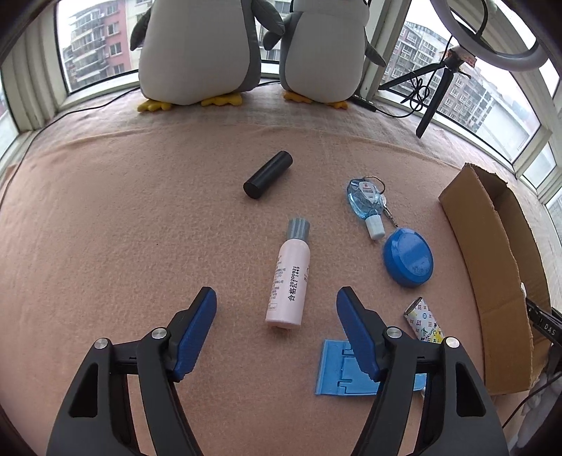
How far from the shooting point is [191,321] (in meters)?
0.08

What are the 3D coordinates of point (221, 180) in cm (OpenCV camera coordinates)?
(-4.5, -4.4, 17.1)

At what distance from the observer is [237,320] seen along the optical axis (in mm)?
120

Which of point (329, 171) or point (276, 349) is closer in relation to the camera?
point (276, 349)

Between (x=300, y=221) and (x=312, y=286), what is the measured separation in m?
0.04

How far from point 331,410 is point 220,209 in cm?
15.9

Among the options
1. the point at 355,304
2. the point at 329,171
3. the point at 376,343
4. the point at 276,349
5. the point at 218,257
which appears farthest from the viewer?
the point at 329,171

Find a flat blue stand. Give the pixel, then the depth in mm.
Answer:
(333,371), 106 mm

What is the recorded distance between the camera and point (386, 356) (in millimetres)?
63

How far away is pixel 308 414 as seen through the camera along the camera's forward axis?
0.09 m

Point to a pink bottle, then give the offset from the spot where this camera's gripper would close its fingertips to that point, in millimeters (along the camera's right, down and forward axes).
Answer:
(289, 278), offset (7, -10, -13)

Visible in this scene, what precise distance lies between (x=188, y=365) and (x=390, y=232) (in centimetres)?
17.5

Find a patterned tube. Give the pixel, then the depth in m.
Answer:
[423,321], 0.120 m

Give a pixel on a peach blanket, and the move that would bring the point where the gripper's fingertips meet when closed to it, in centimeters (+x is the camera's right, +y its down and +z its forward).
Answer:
[105,227], offset (-13.8, -3.9, 0.4)

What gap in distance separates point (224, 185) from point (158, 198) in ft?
0.18

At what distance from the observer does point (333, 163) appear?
202 millimetres

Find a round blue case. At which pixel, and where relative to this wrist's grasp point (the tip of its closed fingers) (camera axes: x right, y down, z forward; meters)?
[408,256], offset (0.101, -0.017, 0.012)

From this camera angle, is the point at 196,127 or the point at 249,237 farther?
the point at 196,127

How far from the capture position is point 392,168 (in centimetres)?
21.9

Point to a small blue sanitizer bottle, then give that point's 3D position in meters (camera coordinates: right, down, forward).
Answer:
(365, 201), at (0.071, -0.026, 0.163)

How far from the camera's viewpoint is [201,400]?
0.09 meters

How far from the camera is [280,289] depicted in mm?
115

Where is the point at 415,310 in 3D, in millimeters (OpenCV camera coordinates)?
(99, 55, 124)
